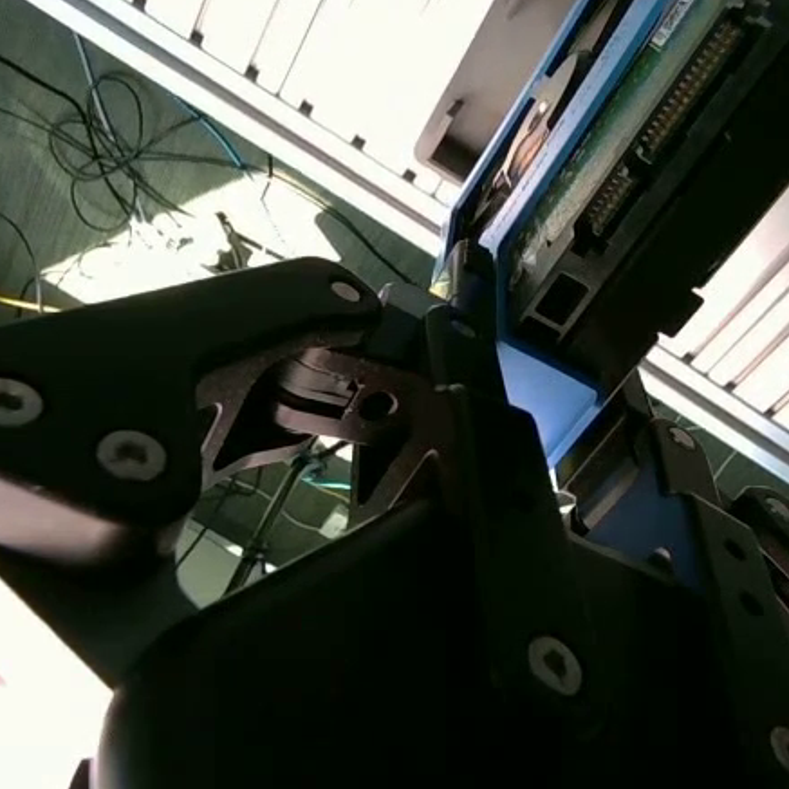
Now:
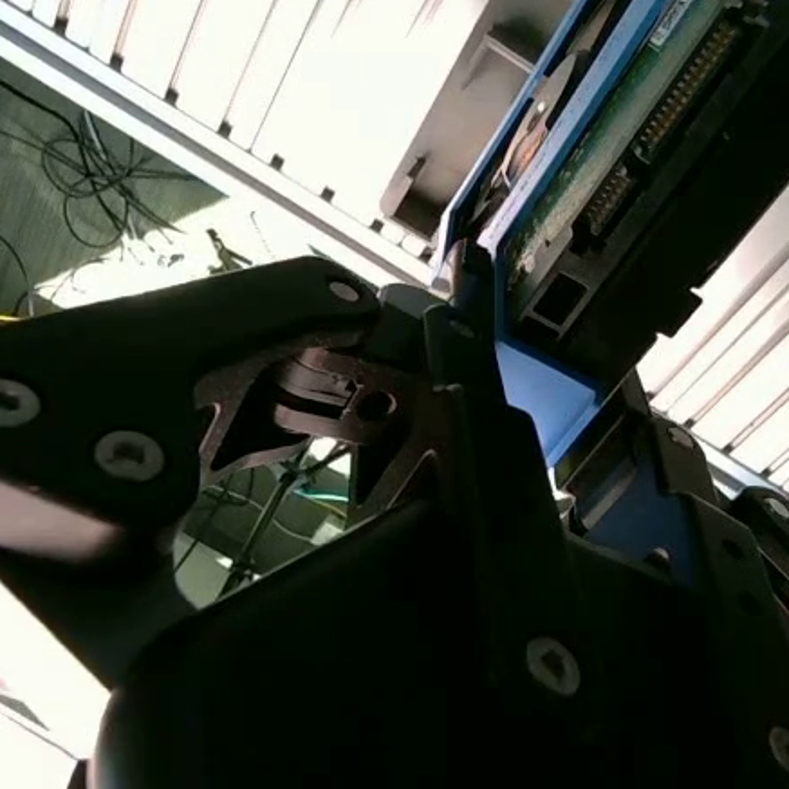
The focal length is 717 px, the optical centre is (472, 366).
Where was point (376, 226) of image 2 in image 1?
[408, 176]
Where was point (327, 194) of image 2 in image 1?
[358, 142]
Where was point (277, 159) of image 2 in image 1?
[305, 105]
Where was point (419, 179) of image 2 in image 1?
[456, 123]
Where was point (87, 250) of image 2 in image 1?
[95, 234]
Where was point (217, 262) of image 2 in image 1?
[226, 246]
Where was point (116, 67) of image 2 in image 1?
[139, 6]
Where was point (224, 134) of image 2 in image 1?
[251, 77]
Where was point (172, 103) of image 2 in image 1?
[197, 45]
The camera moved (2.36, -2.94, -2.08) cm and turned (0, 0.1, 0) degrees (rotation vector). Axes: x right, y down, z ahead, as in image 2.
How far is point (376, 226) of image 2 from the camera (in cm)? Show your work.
Match in image 1: (408, 176)
Lens distortion: small
Corrected for the turn = (408, 176) rotated by (0, -0.1, 0) degrees = (407, 176)
Disparity in y = 176 - 226 = -50 px
Pixels from centre = 176 - 366 = -190 px
Depth = (focal length · move down - pixels from centre · move ahead) / disparity = (717 · (-2.94) - (-190) · (-2.08)) / (-50) = (-2107.98 - 395.2) / (-50) = -2503.18 / (-50) = 50.1 cm
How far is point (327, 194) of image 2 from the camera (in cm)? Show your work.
Match in image 1: (358, 142)
Lens distortion: small
Corrected for the turn = (358, 142) rotated by (0, -0.1, 0) degrees = (357, 142)
Disparity in y = 142 - 194 = -52 px
Pixels from centre = 142 - 366 = -224 px
Depth = (focal length · move down - pixels from centre · move ahead) / disparity = (717 · (-2.94) - (-224) · (-2.08)) / (-52) = (-2107.98 - 465.92) / (-52) = -2573.9 / (-52) = 49.5 cm
